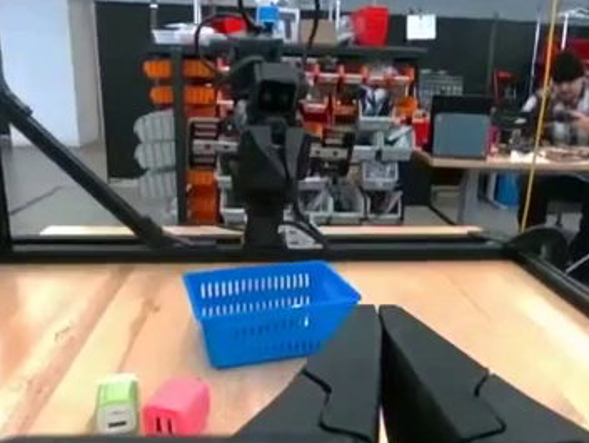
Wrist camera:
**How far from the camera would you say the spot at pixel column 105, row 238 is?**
I'd say 0.787 m.

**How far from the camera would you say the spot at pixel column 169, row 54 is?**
I'd say 2.492 m.

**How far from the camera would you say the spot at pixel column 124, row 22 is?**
I'd say 3.538 m.

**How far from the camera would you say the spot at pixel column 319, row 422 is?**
I'd say 0.060 m.

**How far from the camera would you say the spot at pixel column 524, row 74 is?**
I'd say 3.759 m.

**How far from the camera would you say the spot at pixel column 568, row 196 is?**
I'd say 2.612 m.

